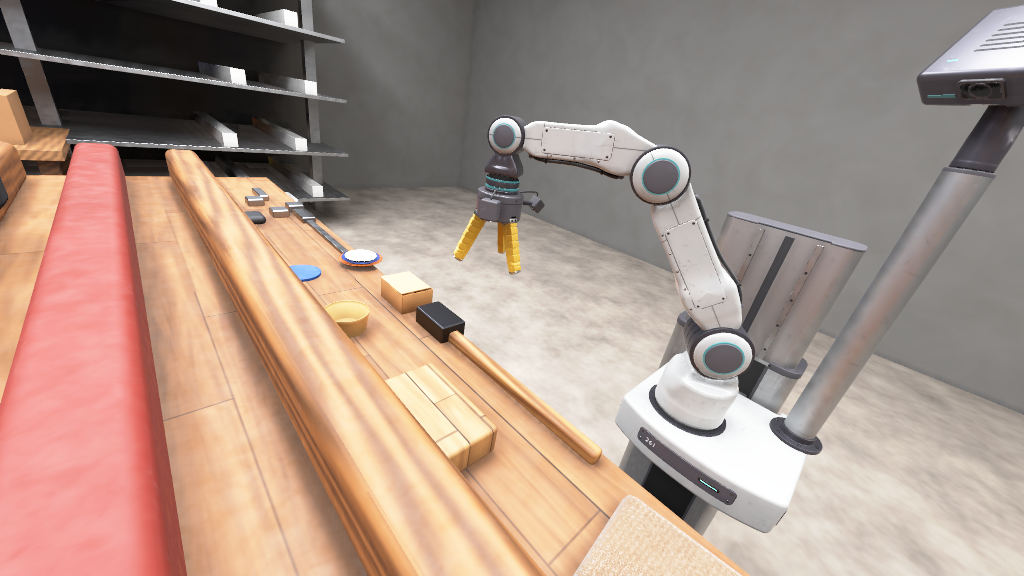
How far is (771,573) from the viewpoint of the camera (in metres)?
1.397

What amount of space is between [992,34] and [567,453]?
849 mm

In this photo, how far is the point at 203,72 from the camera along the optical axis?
3.850 metres

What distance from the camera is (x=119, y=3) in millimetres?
3317

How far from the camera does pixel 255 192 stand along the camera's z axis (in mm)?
1780

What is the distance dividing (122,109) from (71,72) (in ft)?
1.318

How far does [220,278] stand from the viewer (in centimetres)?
106.4

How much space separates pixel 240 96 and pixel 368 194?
1.798 metres

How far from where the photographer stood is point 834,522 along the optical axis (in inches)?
64.68

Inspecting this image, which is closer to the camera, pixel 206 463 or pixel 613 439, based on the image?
pixel 206 463

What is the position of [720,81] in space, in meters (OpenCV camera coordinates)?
(2.102, -2.082, 3.707)

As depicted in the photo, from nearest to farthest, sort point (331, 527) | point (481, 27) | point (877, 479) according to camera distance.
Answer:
point (331, 527), point (877, 479), point (481, 27)

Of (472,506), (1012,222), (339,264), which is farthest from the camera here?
(1012,222)

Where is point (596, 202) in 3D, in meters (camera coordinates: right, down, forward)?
(1.147, -1.161, 4.993)

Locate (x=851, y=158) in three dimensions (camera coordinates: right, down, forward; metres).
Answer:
(2.894, -1.104, 3.135)

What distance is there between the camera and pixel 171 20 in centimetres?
379.0

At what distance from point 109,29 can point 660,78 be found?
557.4cm

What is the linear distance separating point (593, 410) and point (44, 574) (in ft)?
6.536

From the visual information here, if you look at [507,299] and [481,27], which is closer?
[507,299]

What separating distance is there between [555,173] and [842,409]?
4.162 metres

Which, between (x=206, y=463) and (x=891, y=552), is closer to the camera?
(x=206, y=463)

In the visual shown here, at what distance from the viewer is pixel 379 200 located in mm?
5305

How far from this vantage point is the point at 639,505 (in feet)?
1.903
